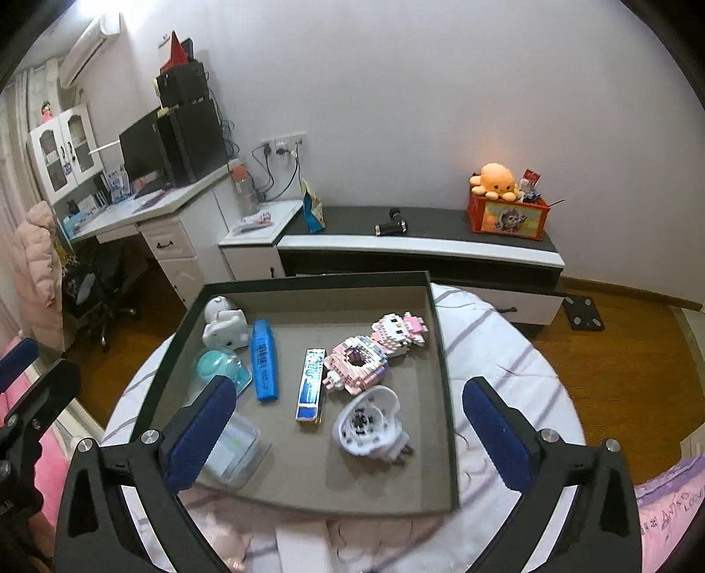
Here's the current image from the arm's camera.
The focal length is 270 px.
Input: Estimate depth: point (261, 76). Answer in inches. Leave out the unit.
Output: 34.0
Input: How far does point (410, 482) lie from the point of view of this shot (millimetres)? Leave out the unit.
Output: 182
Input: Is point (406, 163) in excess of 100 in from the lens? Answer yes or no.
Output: no
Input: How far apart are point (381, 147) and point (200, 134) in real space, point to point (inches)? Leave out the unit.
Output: 32.3
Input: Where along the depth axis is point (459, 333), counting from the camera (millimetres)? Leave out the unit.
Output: 282
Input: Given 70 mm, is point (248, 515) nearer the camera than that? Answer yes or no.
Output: no
